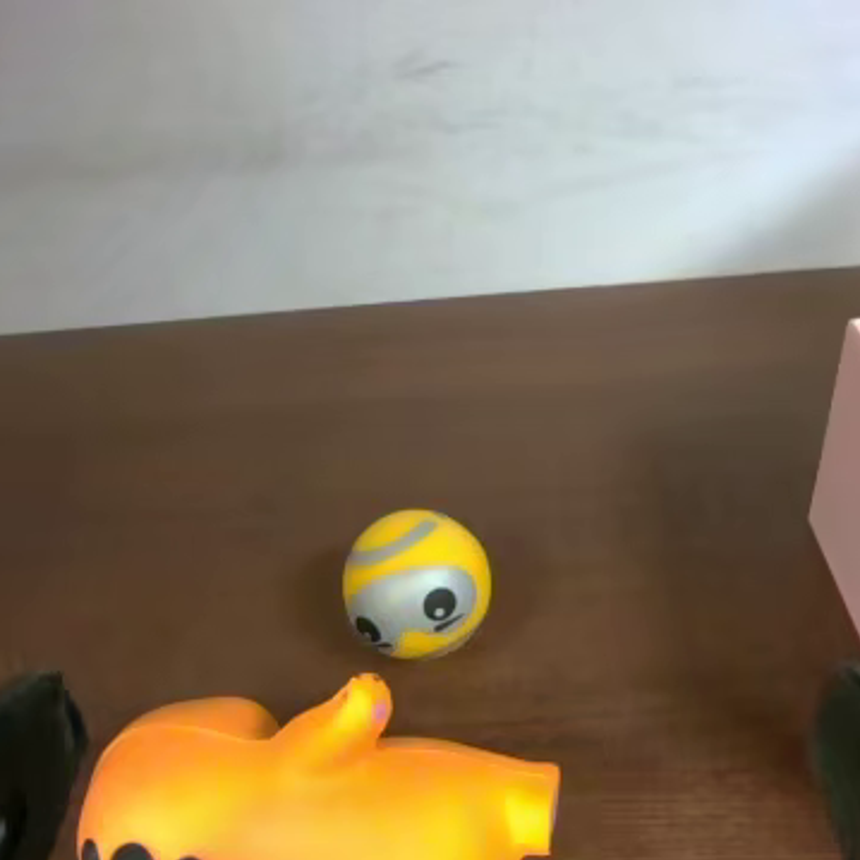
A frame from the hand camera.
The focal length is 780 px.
Input: How do I reposition the tool tip sideways and up or down so it's aimed at the yellow toy seen at (216,791) (inches)?
Output: Left 2.5 in / down 4.3 in
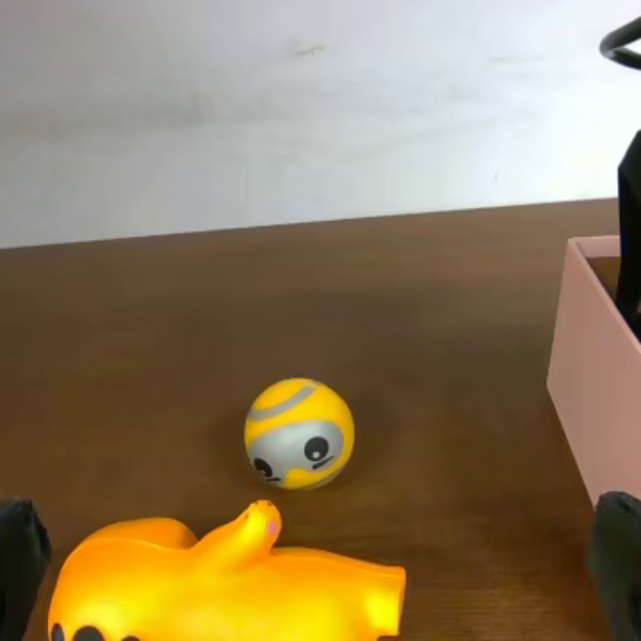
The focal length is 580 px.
Input: How do I reposition the tool tip sideways and up or down so it's aimed at the yellow toy seen at (154,586) (inches)?
Output: Left 2.4 in / down 4.3 in
